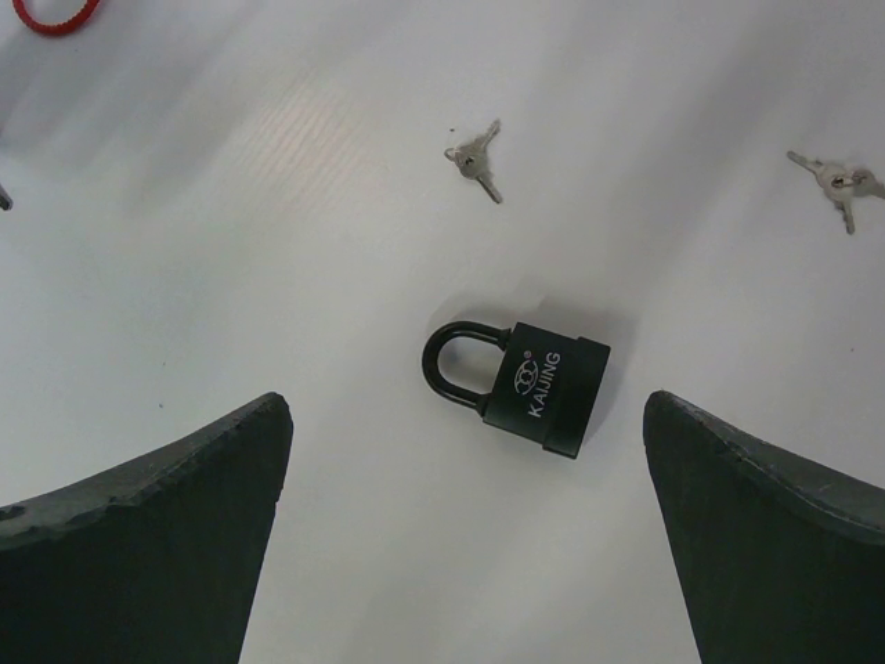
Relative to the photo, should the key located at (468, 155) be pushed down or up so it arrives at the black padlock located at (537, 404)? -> down
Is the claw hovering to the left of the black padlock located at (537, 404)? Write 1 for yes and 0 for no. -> 1
